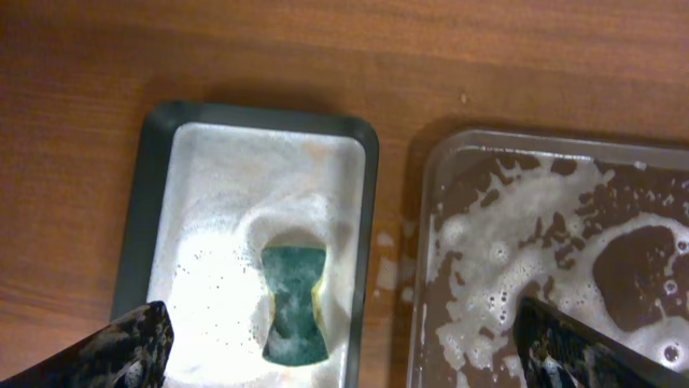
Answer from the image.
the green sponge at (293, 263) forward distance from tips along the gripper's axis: 5.8in.
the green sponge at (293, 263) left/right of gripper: Left.
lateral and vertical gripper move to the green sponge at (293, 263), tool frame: 1.5in left; 3.7in down.
